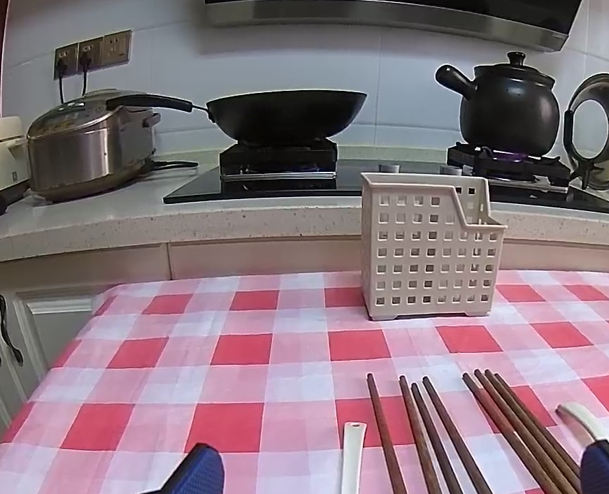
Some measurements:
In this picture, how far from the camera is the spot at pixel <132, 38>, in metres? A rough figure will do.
1.03 metres
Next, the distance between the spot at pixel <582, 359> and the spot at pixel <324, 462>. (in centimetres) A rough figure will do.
28 centimetres
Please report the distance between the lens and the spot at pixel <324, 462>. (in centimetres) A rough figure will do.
26 centimetres
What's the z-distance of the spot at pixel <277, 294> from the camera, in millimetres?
532 millimetres
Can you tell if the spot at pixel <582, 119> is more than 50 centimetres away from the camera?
yes
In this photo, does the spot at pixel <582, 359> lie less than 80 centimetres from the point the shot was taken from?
yes
